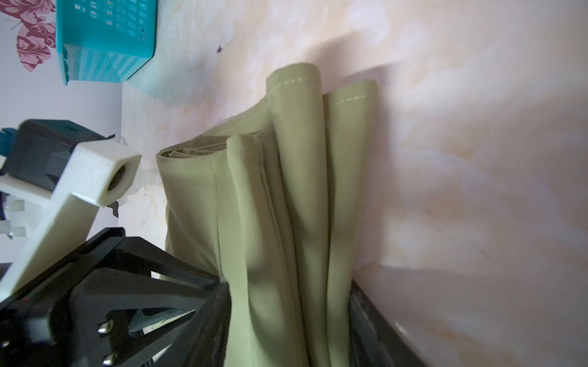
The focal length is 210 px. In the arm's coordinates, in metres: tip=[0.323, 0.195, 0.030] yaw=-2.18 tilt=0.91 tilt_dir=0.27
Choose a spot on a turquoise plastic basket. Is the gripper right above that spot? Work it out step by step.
Turquoise plastic basket: pixel (105, 29)
Going straight down, the gripper lands at: (283, 291)
Offset right in the picture ≈ -0.284 m
Offset up in the picture ≈ 0.242 m
Picture right, in the arm's axes = (cos(yaw), sin(yaw)) = (cos(-2.18), sin(-2.18)) = (-0.572, -0.820)
Picture up, in the arm's axes = (-sin(yaw), cos(yaw)) = (0.820, -0.572)
Move = offset right × picture right + offset up × picture up = -0.284 × (-0.572, -0.820) + 0.242 × (0.820, -0.572) = (0.361, 0.094) m
New position = tip + move = (0.323, 0.195) + (0.361, 0.094) = (0.684, 0.289) m
Distance to move = √(0.361² + 0.094²) = 0.373 m
Lined up (within 0.02 m)? 0.373 ≥ 0.02, so no
